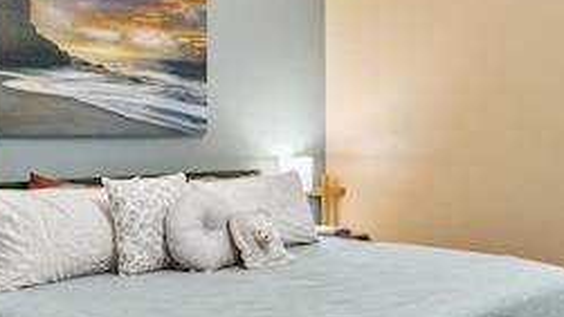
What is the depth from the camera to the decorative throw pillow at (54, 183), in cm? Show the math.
Opposite edges: (27, 181), (101, 181)
Actual span across the line of sight ≈ 34.7 cm
Span in the image = 101 − 27 = 74 px
Focal length ≈ 700 px
Depth = focal length × actual span / span in the image = 700 × 34.7 / 74 = 328.2 cm
